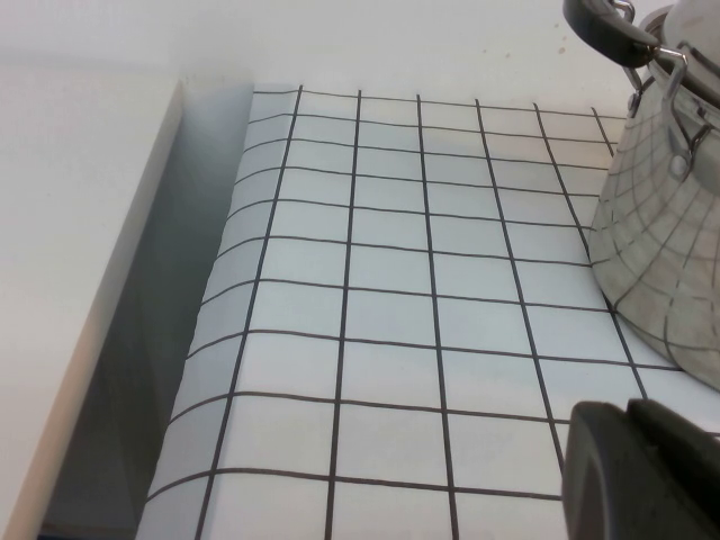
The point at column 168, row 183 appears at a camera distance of 65 cm.
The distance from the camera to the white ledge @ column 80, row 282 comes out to 39 cm.
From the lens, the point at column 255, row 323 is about 37 cm away.
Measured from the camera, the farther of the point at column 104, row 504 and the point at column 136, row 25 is the point at column 104, row 504.
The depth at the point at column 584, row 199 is 49 cm.
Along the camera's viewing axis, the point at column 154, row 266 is 72 cm out.
